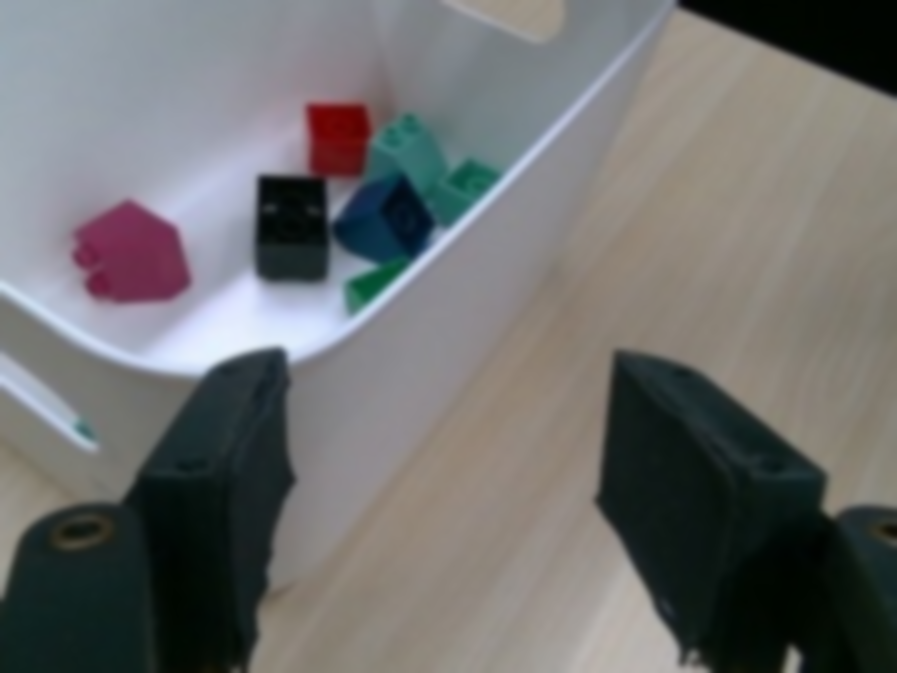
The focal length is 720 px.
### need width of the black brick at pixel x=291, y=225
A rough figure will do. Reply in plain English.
Maybe 3 cm.

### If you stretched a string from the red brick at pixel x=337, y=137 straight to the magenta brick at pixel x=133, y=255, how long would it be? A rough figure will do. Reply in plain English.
Around 12 cm.

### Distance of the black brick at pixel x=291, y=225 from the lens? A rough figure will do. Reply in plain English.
I'd estimate 32 cm.

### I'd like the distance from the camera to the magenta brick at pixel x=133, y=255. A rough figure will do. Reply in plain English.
The magenta brick at pixel x=133, y=255 sits about 29 cm away.

